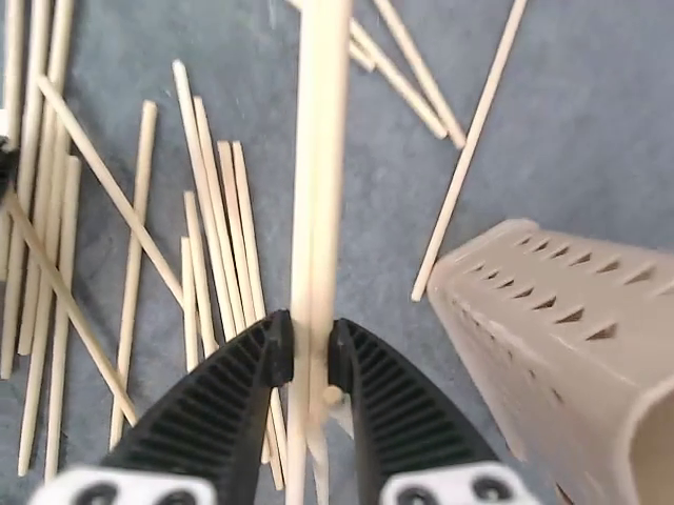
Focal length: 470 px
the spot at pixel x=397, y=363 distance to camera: 11 cm
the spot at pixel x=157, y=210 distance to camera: 24 cm
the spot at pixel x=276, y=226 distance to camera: 25 cm
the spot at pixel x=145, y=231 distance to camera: 24 cm
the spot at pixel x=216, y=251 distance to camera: 25 cm
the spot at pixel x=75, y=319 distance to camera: 23 cm
